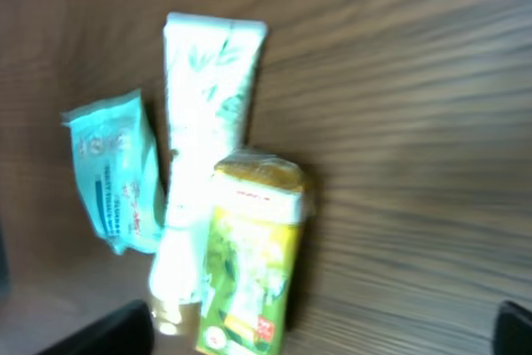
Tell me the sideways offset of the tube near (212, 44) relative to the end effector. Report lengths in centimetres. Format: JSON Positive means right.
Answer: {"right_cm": -7.1}
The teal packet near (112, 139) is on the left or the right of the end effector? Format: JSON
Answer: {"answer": "left"}
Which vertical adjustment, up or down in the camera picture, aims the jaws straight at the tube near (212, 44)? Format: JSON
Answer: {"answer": "up"}
